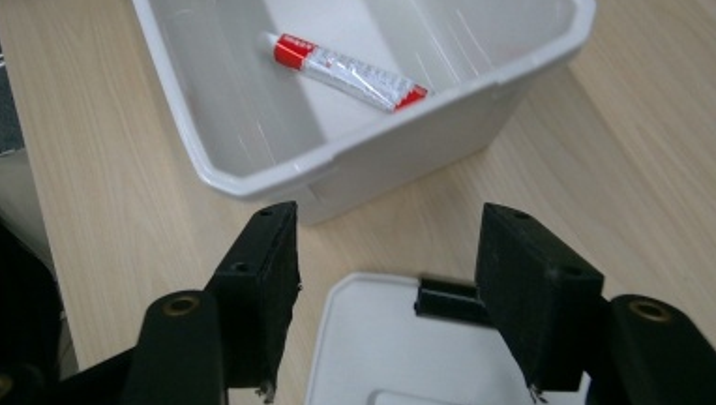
Q: For this photo, is the red-and-white tube seen at (x=343, y=70) or the white lid seen at (x=392, y=353) closer to the camera? Tell me briefly.
A: The white lid, by the look of it.
Q: Could you estimate how far the spot at pixel (x=707, y=115) is from the camera? (in centimetres) Tell me briefly.
A: 28.5 cm, roughly.
Q: Camera distance of the spot at pixel (x=602, y=152)? (in centimetres) Tell me briefly.
A: 28.4 cm from the camera.
